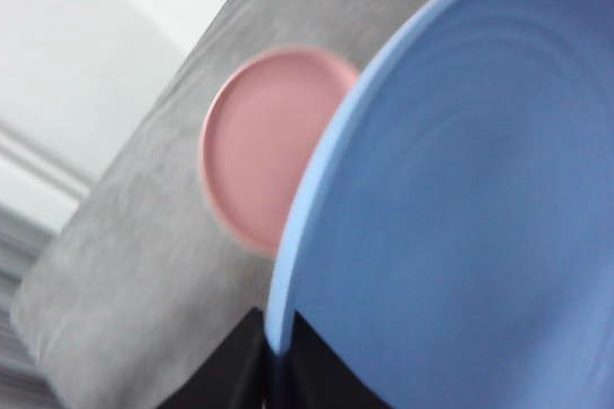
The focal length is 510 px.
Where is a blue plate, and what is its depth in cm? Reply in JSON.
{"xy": [451, 255], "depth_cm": 16.5}
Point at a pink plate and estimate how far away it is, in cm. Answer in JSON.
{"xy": [270, 112], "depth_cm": 48.7}
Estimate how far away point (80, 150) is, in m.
1.586
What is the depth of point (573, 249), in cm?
18.9
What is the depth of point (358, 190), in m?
0.139
